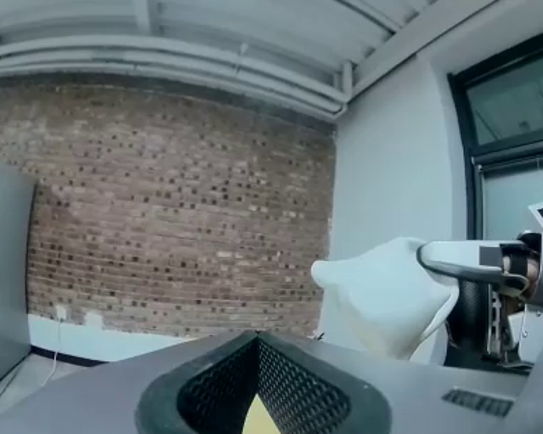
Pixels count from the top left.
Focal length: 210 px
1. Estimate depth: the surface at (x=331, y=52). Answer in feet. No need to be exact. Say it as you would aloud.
five feet
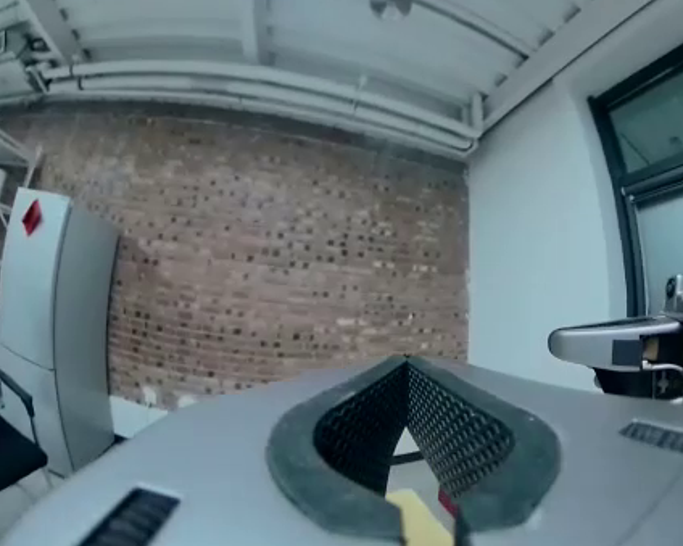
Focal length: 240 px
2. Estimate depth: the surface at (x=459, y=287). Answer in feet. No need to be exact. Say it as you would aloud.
six feet
